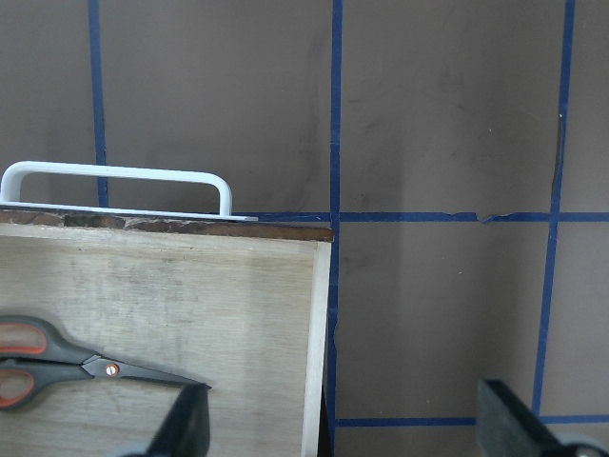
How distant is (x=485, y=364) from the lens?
501mm

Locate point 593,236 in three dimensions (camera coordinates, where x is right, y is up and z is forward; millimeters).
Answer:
(312, -12, 482)

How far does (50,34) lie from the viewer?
441 millimetres

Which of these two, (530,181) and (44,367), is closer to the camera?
(44,367)

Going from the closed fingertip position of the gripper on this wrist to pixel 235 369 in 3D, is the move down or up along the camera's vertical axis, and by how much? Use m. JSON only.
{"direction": "down", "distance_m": 0.060}

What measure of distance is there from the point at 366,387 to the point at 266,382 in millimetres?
177

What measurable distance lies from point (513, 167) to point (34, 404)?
503 mm

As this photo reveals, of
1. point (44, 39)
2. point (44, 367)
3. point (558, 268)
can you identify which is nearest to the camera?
point (44, 367)

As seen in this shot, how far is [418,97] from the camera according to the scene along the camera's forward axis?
1.501 feet

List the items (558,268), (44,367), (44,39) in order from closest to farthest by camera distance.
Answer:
1. (44,367)
2. (44,39)
3. (558,268)

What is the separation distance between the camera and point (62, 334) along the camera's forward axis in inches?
13.95

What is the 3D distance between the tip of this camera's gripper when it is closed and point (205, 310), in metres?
0.226

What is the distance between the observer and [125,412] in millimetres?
368

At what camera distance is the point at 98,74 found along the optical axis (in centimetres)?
44.8

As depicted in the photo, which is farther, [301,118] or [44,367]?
[301,118]

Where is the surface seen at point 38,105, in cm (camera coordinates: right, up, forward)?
(-28.0, 12.4, 45.2)

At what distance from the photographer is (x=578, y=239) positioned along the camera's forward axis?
0.483 m

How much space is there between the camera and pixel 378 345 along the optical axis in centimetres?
49.6

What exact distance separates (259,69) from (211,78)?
50mm

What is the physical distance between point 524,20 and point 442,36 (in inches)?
3.37

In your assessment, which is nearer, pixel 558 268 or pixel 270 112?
pixel 270 112

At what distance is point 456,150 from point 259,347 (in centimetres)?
28.6

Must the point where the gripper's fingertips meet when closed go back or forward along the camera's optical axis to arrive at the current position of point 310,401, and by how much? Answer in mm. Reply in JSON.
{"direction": "forward", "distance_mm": 190}

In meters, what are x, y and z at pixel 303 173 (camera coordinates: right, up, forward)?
(-0.007, 0.055, 0.467)

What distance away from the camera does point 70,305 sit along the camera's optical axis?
0.358 m

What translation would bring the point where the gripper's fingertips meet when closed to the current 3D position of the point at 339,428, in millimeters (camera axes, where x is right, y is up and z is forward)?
(23, -175, 349)

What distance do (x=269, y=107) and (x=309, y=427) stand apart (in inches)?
12.05
